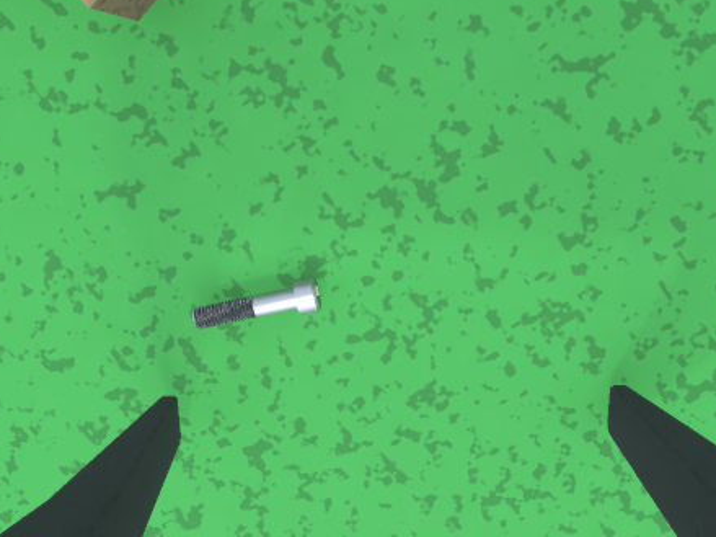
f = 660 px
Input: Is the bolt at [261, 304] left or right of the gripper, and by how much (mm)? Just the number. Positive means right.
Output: -28
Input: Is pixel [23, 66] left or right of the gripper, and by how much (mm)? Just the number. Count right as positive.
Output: -77
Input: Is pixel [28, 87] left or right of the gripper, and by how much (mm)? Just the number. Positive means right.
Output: -76
